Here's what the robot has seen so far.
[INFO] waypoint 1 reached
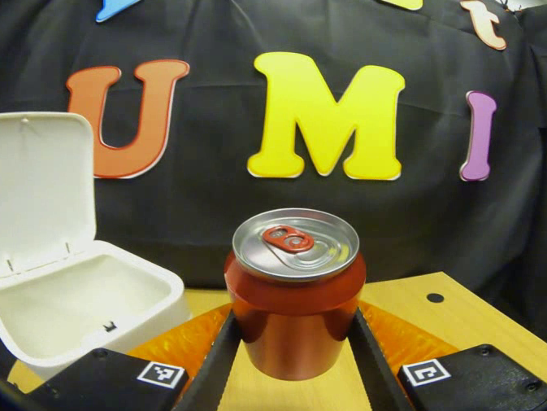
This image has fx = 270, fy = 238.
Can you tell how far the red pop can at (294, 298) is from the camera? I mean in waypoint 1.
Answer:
89 mm
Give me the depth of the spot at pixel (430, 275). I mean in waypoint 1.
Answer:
654 mm
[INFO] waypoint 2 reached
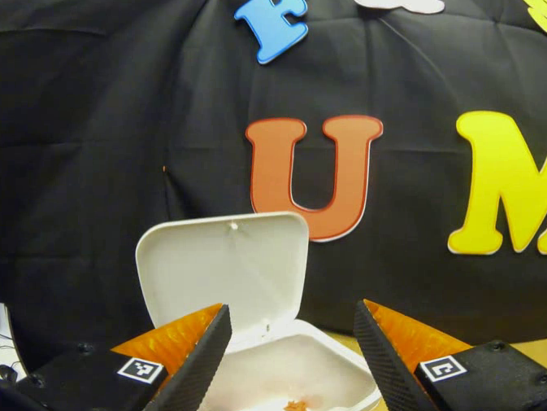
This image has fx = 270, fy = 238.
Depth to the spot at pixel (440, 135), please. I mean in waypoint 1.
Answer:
518 mm
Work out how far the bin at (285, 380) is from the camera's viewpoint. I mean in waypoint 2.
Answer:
305 mm
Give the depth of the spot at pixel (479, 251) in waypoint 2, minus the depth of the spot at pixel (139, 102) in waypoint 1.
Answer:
-93 mm
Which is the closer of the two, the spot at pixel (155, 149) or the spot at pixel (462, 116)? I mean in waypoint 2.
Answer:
the spot at pixel (462, 116)
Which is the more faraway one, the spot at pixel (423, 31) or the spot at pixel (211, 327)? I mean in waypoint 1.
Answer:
the spot at pixel (423, 31)
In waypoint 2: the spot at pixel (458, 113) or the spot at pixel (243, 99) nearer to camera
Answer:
the spot at pixel (458, 113)
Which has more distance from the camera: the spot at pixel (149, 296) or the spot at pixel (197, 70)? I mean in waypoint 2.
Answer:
the spot at pixel (197, 70)
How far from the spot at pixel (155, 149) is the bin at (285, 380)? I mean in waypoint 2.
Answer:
688 mm
